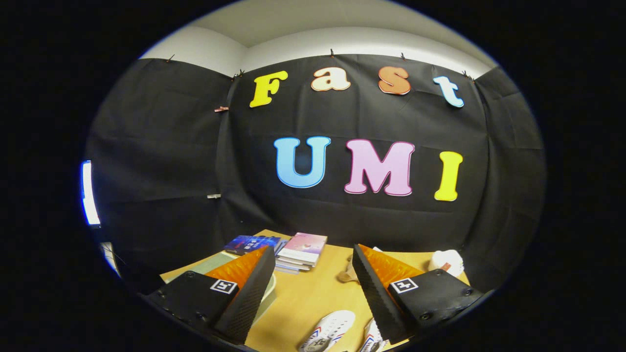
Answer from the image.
Weighing the tabletop @ (313, 293) against the spot at pixel (306, 69) for camera distance, the nearer is the tabletop @ (313, 293).
The distance from the camera to the spot at pixel (341, 217) is 86 centimetres.
Seen from the camera, the spot at pixel (237, 262) lies at a depth of 10 centimetres.
From where the picture was taken, the spot at pixel (353, 67) is about 71 centimetres away.
The camera is separated from the spot at pixel (241, 144) by 106 centimetres.
